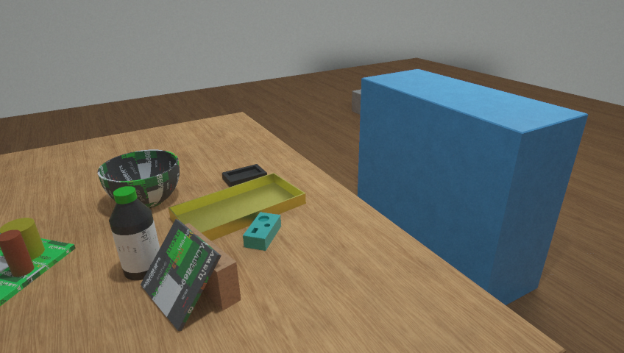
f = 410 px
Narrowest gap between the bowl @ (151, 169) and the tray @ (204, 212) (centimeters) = 3.5
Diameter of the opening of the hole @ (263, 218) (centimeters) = 2.0
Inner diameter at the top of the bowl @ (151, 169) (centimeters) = 14.4
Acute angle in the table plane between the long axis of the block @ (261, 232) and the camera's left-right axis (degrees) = 74
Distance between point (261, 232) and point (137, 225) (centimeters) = 19.9
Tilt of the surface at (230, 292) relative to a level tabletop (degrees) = 90
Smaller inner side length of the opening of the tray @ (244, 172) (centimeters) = 3.8
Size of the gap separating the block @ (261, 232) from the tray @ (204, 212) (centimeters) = 0.6
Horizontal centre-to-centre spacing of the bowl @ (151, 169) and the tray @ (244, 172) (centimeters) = 21.1
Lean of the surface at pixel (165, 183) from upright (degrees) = 8
